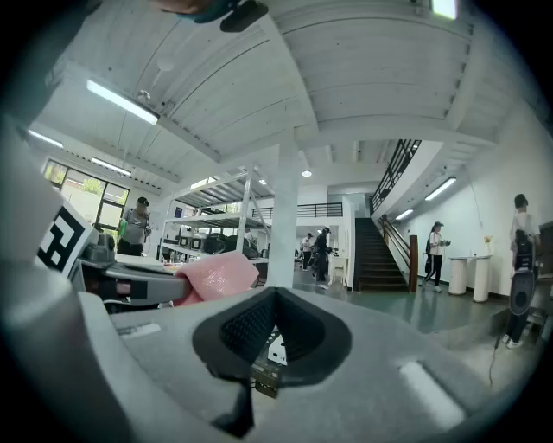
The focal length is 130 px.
Distance of point (x=275, y=144) from the lens? 6 feet.
Please tell me whether the cloth at pixel (x=216, y=278) or point (x=280, y=235) is farther from the camera. Point (x=280, y=235).
Please report the distance between the lens and point (x=339, y=263). 11 feet.
how far is it point (x=275, y=144) to the cloth at pixel (x=216, y=278) 7 feet.
For this image, determine the depth of point (x=174, y=188). 12 feet.
Let me know the depth of point (x=382, y=124). 4 feet.
